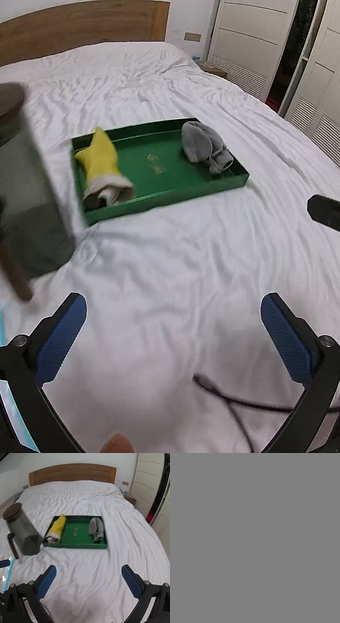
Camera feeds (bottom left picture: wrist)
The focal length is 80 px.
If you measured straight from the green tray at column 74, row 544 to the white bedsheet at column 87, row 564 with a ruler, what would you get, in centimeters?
Estimated: 8.1 centimeters.

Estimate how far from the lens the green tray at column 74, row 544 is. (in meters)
Somewhere near 0.279 meters.

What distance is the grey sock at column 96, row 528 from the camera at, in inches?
Somewhere near 12.0 inches.

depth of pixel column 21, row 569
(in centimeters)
Roughly 20.6 centimeters.

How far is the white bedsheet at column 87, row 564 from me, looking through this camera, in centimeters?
Roughly 24.4 centimeters from the viewpoint.

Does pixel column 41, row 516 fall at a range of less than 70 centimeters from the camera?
yes

